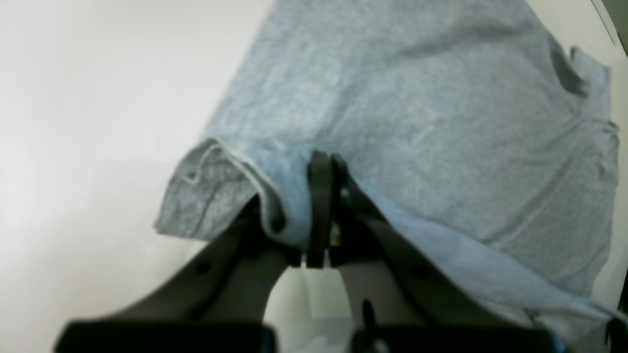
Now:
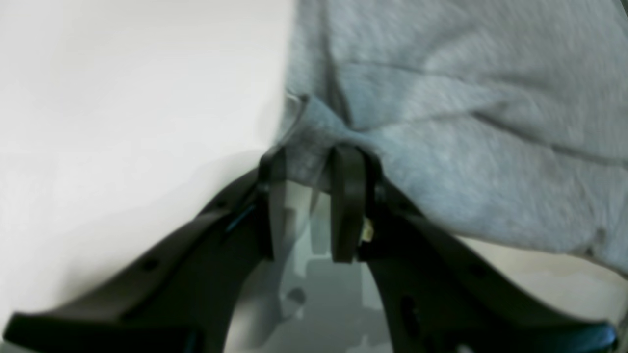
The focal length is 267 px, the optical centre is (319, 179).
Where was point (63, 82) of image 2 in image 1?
[65, 79]
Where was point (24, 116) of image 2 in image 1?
[34, 97]
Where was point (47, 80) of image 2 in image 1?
[55, 76]
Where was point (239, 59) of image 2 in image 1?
[192, 81]
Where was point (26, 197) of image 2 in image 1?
[23, 149]
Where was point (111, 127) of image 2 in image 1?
[91, 113]
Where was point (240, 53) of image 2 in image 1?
[193, 77]
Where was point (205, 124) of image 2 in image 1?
[159, 121]
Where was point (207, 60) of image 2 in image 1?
[168, 79]
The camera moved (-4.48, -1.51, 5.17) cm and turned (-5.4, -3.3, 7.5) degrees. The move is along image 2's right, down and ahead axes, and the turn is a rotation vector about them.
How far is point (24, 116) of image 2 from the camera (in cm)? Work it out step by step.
Match in image 1: (34, 97)
Lens distortion: too large to triangulate
Estimated depth ≈ 9.0 cm
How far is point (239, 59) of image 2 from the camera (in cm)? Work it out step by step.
Match in image 1: (192, 81)
Lens distortion: small
Without the rotation = (192, 81) rotated by (5.4, 3.3, -7.5) degrees = (193, 71)
Disparity in x = 193 - 239 = -46 px
Pixels from centre = 193 - 319 = -126 px
Depth = (focal length * move right - pixels from centre * move ahead) / disparity = (267 * (-4.48) - (-126) * 5.17) / (-46) = (-1196.16 - (-651.42)) / (-46) = -544.74 / (-46) = 11.8 cm
